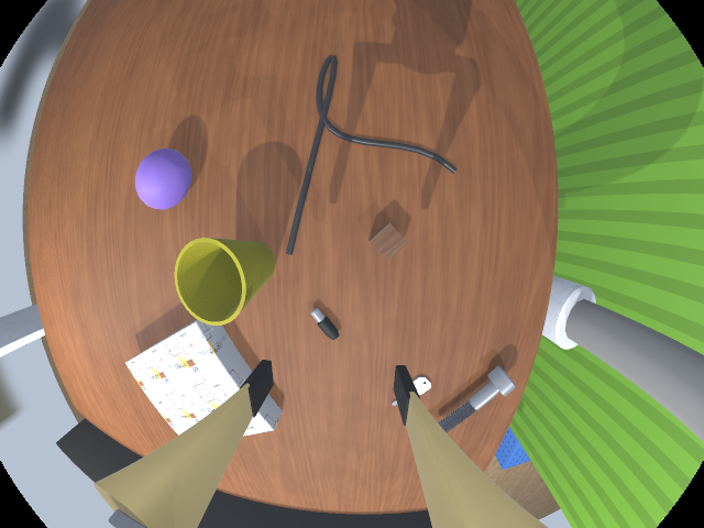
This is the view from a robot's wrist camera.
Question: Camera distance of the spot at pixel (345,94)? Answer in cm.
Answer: 21.9 centimeters

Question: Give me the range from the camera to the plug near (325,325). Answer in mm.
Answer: 246 millimeters

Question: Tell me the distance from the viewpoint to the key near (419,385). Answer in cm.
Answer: 26.6 centimeters

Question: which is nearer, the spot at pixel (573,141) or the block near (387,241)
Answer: the block near (387,241)

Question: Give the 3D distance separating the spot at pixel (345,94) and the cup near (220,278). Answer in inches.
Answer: 8.9 inches

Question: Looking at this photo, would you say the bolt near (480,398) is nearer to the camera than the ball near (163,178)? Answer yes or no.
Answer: no

